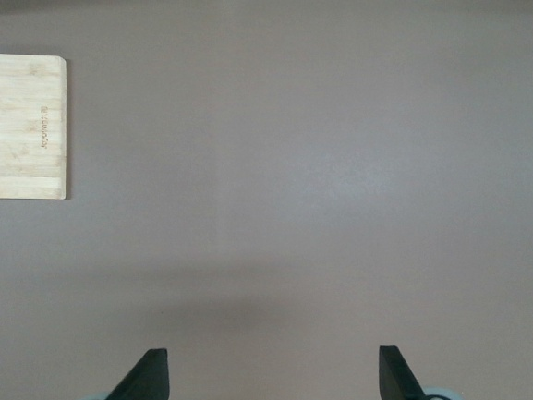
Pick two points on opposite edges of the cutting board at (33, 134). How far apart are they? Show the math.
Real size ≈ 23.6 cm
Edges: (33, 55), (33, 198)
Size in pixels = 198 - 55 = 143 px
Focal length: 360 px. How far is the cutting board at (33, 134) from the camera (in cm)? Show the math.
Distance = focal length * real size / size in pixels = 360 * 23.6 / 143 = 59.4 cm
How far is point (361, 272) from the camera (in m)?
0.628
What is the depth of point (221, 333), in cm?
62.7
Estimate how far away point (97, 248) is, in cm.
61.8
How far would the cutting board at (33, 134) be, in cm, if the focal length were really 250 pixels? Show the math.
Distance = focal length * real size / size in pixels = 250 * 23.6 / 143 = 41.3 cm
